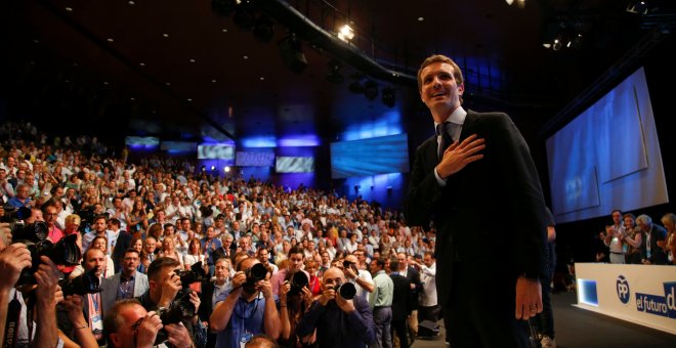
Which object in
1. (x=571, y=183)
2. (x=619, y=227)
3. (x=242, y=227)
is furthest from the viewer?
(x=571, y=183)

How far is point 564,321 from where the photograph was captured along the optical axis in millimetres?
5430

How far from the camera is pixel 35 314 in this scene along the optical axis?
5.47 ft

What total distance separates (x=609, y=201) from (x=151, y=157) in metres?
14.2

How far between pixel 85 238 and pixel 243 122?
10265 mm

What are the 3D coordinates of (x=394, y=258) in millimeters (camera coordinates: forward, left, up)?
(6301, -792, -1178)

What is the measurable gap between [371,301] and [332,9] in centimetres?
558

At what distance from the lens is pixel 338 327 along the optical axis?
3.31 metres

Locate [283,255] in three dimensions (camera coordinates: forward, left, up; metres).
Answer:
(7.21, 0.87, -1.30)

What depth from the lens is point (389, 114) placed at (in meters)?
14.3

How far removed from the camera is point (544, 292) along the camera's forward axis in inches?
51.0

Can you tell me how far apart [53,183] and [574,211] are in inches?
416

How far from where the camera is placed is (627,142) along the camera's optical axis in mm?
7824

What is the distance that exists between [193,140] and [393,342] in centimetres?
1349

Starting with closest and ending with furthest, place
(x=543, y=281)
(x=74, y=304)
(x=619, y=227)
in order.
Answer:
(x=543, y=281), (x=74, y=304), (x=619, y=227)

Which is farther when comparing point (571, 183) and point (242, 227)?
point (571, 183)

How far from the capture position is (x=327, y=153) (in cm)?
1884

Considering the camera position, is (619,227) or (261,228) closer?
(619,227)

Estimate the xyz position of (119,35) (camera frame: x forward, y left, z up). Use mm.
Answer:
(9000, 4353, 2763)

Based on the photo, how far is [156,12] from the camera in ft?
26.5

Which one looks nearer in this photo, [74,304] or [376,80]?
[74,304]

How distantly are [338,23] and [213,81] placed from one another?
4151 millimetres

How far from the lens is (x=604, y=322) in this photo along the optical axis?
514 cm
